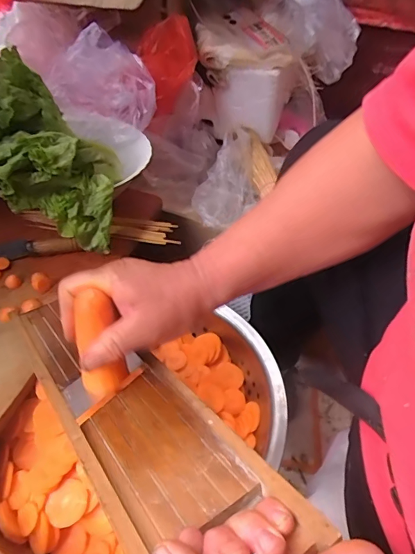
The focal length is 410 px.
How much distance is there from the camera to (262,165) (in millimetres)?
809

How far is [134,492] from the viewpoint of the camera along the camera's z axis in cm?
25.5

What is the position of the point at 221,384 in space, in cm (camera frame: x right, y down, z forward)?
(1.7, 13.4, 50.9)

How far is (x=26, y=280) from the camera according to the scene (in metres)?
0.548

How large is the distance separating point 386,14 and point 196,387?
1.195m

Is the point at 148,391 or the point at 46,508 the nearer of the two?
the point at 148,391

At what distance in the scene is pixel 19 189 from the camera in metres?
0.512

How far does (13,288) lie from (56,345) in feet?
0.558

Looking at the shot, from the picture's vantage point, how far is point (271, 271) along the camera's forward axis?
32.8 cm

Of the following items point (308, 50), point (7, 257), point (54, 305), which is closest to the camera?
point (54, 305)

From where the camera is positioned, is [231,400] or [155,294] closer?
[155,294]

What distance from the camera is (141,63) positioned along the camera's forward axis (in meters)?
0.713

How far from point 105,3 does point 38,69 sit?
17.0 centimetres

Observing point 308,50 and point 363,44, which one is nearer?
point 308,50

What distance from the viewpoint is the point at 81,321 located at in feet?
0.997

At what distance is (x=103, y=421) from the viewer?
0.314 m

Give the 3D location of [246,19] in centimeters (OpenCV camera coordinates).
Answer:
(8.2, -55.6, 91.0)

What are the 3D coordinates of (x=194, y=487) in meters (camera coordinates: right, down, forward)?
(-0.008, 0.132, 0.254)

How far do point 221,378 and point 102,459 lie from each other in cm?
25.5

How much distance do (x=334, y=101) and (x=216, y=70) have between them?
0.538 meters

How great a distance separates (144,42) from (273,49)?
0.266 m

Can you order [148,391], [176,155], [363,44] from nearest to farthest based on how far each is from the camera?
[148,391], [176,155], [363,44]

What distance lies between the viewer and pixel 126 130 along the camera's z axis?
69.6 cm
